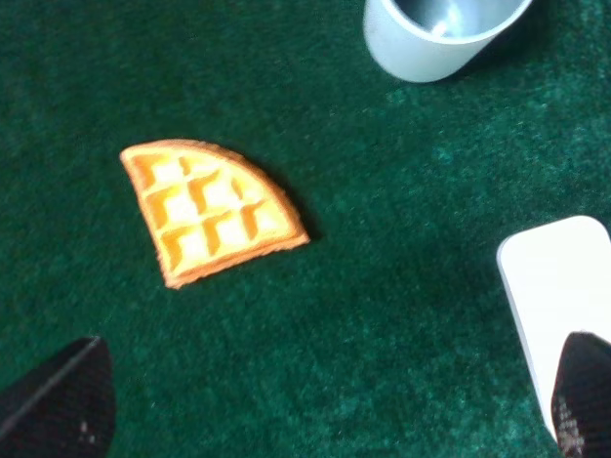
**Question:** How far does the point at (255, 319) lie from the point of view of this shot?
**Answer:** Around 0.363 metres.

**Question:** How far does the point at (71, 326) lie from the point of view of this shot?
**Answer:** Around 0.366 metres.

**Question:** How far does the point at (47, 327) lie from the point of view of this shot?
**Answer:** Around 0.367 metres.

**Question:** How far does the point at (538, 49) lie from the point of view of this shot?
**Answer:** Around 0.356 metres.

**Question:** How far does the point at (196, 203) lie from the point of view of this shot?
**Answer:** Around 0.329 metres.

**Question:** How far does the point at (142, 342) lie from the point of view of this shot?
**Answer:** Around 0.365 metres.

